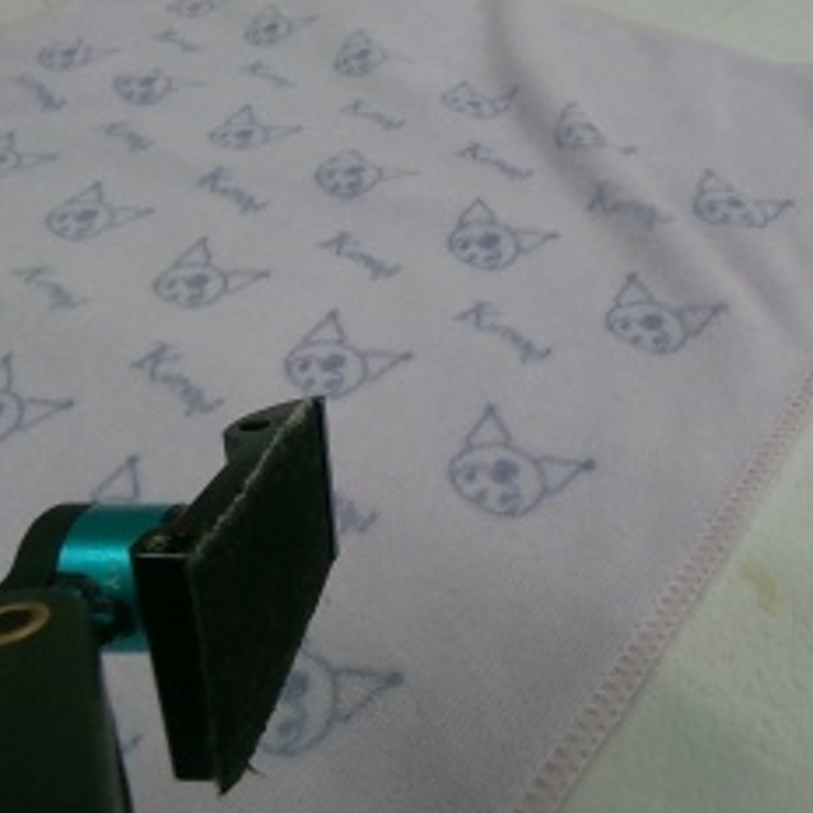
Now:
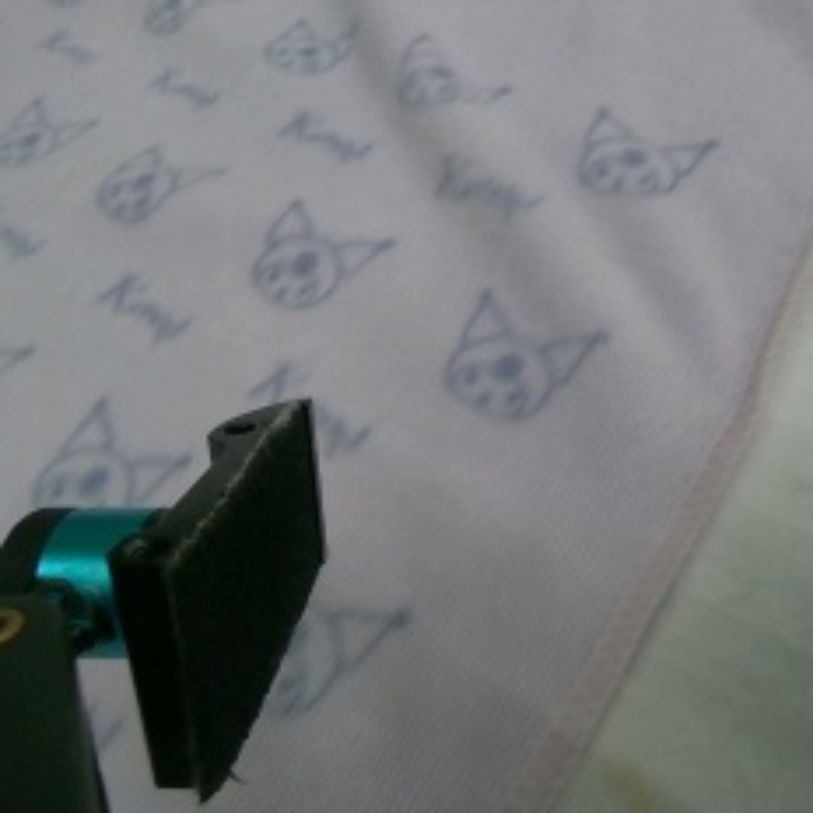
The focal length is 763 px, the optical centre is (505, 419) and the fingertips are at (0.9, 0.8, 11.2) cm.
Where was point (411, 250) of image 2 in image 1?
[572, 242]
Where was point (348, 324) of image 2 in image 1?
[528, 284]
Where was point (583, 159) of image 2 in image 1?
[697, 199]
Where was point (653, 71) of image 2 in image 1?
[744, 151]
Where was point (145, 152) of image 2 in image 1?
[348, 152]
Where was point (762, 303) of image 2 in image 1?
out of view
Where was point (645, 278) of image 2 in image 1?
[749, 277]
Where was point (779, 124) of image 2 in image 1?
out of view
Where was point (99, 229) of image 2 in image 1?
[318, 198]
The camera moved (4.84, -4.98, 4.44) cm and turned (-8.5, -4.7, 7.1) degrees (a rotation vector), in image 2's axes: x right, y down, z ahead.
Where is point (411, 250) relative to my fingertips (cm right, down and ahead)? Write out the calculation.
Same point in image 1: (572, 242)
Lens distortion: small
Without the rotation = (572, 242) rotated by (8.5, 4.7, -7.1) degrees = (609, 104)
Parallax in x = 609 − 411 = 198 px
Pixels from centre = 609 − 505 = 104 px
Depth = (focal length × move right − pixels from centre × move ahead) / parallax = (763 × 4.84 − 104 × 4.44) / 198 = (3692.92 − 461.76) / 198 = 3231.16 / 198 = 16.3 cm
Right of the camera = (x − centre x) × depth / focal length = (411 − 505) × 16.3 / 763 = -2.0 cm
Down from the camera = (y − centre y) × depth / focal length = (250 − 419) × 16.3 / 763 = -3.6 cm
Offset = (right, down, depth) − fingertips = (-2.0, -3.6, 16.3) − (0.9, 0.8, 11.2) = (-2.9, -4.4, 5.1) cm
Would the fingertips close on that exact spot? no
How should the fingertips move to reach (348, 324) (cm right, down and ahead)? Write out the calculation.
Same point in image 1: (528, 284)
Lens distortion: small
Without the rotation = (528, 284) rotated by (8.5, 4.7, -7.1) degrees = (568, 157)
Parallax in x = 568 − 348 = 220 px
Pixels from centre = 568 − 505 = 63 px
Depth = (focal length × move right − pixels from centre × move ahead) / parallax = (763 × 4.84 − 63 × 4.44) / 220 = (3692.92 − 279.72) / 220 = 3413.2 / 220 = 15.5 cm
Right of the camera = (x − centre x) × depth / focal length = (348 − 505) × 15.5 / 763 = -3.2 cm
Down from the camera = (y − centre y) × depth / focal length = (324 − 419) × 15.5 / 763 = -1.9 cm
Offset = (right, down, depth) − fingertips = (-3.2, -1.9, 15.5) − (0.9, 0.8, 11.2) = (-4.1, -2.7, 4.3) cm
Would the fingertips close on that exact spot? no
